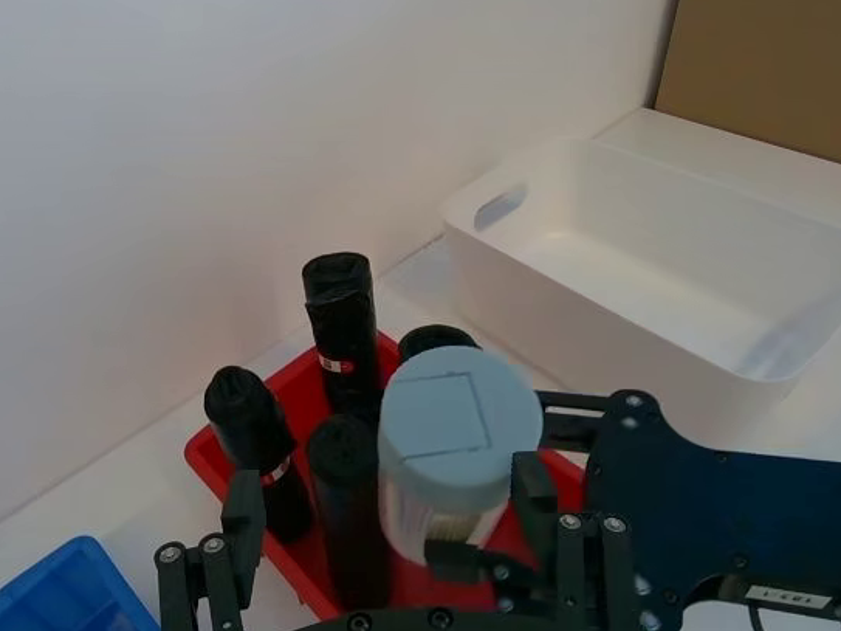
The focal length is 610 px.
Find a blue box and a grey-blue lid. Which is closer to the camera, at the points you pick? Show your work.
Blue box: pixel (68, 608), depth ≈ 39.2 cm
Grey-blue lid: pixel (460, 410), depth ≈ 19.0 cm
Depths: 19.0 < 39.2
Closer to the camera: grey-blue lid
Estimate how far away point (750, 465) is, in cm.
19.9
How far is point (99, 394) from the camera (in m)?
0.489
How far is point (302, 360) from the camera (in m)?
0.486
